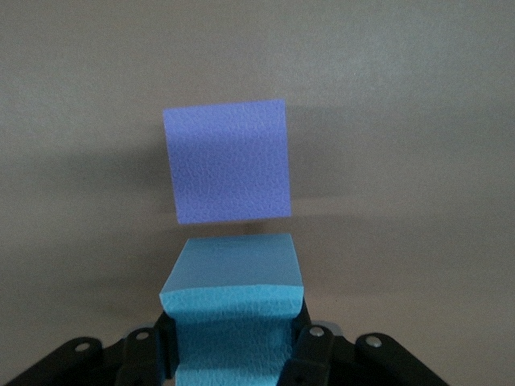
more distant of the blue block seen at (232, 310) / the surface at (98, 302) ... the surface at (98, 302)
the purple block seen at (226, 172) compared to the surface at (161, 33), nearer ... the purple block seen at (226, 172)
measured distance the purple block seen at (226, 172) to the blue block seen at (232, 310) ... 65 mm
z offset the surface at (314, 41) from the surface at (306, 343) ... 83 mm
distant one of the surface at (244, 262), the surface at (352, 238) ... the surface at (352, 238)
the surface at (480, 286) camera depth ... 233 mm
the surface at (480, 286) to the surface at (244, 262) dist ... 198 mm
